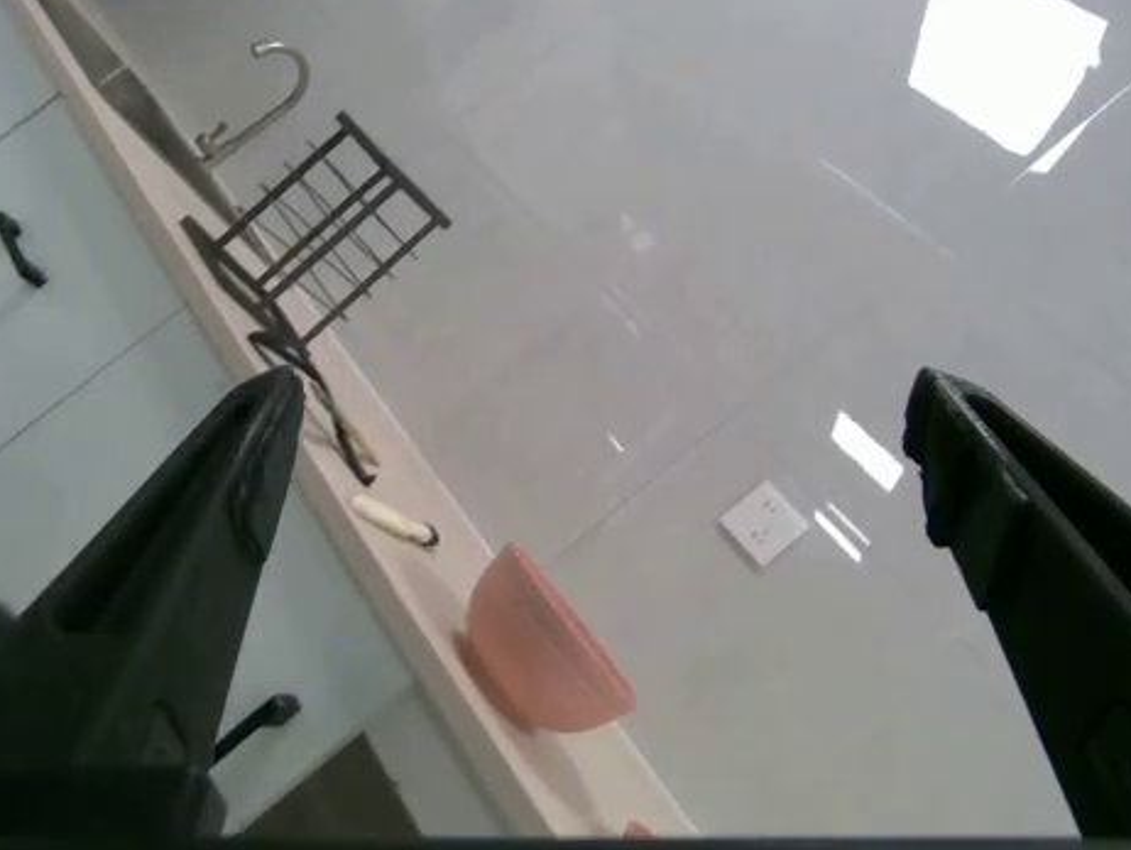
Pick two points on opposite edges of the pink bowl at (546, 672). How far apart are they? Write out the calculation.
Real size ≈ 12.2 cm
Edges: (476, 584), (590, 728)
Size in pixels = √((590 - 476)² + (728 - 584)²) = 184 px
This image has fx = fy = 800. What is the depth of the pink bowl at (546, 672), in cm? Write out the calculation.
Depth = focal length × real size / size in pixels = 800 × 12.2 / 184 = 53.0 cm
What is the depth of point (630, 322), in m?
1.271
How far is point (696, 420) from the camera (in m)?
1.173
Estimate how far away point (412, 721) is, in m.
0.490
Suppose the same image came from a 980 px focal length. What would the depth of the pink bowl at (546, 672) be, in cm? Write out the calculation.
Depth = focal length × real size / size in pixels = 980 × 12.2 / 184 = 65.0 cm
